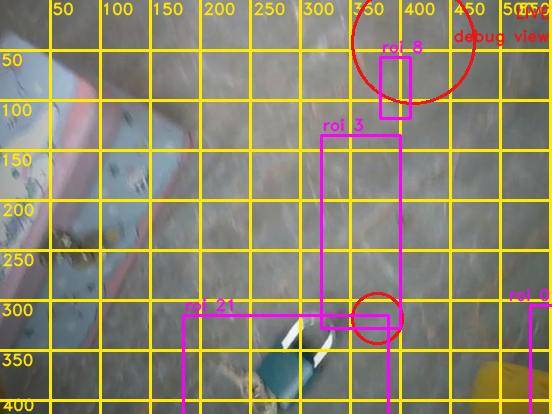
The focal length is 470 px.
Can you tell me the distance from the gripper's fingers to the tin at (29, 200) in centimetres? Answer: around 19.8 centimetres
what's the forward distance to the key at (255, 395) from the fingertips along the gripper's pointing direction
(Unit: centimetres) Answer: around 10.2 centimetres
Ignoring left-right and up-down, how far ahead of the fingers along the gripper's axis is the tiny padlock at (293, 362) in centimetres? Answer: around 9.4 centimetres
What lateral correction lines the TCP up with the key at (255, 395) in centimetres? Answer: 1.0 centimetres to the right
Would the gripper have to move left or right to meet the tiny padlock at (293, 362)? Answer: right
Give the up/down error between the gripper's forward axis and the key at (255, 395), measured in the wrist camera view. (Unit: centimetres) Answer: 11.6 centimetres down
